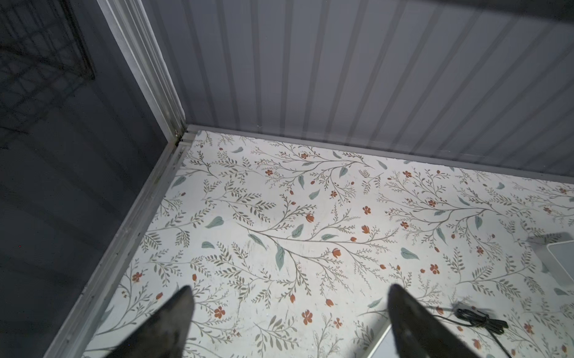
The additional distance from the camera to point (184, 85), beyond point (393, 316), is 14.6 inches.
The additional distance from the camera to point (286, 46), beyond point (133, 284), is 2.3 inches.
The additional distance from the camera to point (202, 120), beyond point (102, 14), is 8.1 inches.
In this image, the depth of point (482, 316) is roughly 12.4 inches.
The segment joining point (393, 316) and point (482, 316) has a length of 14.6 inches.
